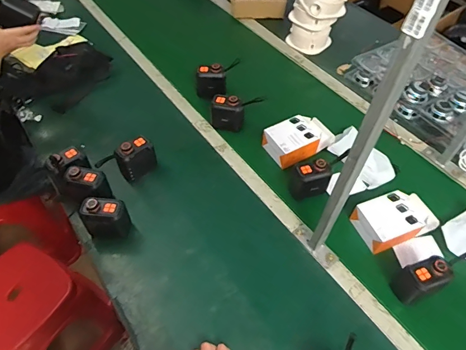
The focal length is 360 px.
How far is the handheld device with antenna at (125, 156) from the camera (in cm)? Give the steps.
Opposite edges: (97, 168), (139, 136)
True size ≈ 12.6 cm
Size in the image = √((139 - 97)² + (168 - 136)²) = 53 px
Depth = focal length × true size / size in the image = 360 × 12.6 / 53 = 85.6 cm
